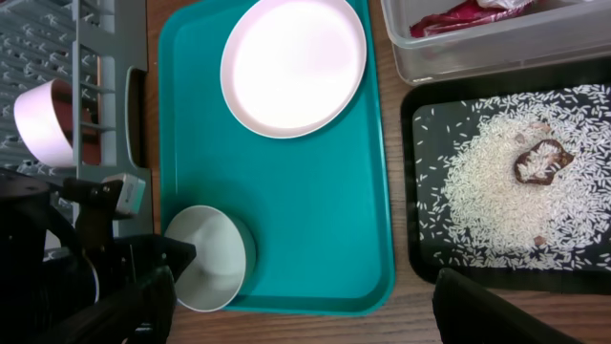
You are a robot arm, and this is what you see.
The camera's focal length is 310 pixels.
> What translation of the gripper, in its own frame, lands the fingertips on the grey dish rack seen at (77,56)? Measure in centimetres. No need to be exact.
28 centimetres left / 4 centimetres up / 33 centimetres forward.
> Using the camera on the wrist, should the hand be nudged up or down to point right at the black tray seen at (571,75)?
Up.
> How far forward is the black tray seen at (571,75), measured from the fingertips along where the gripper points? Measure in centimetres. No need to be exact.
22 centimetres.
> The teal tray seen at (302,186) and the small white bowl seen at (217,272), which one is more close to the robot fingers?
The teal tray.
> which way to nudge the arm for the black tray seen at (571,75), left or right
Right.
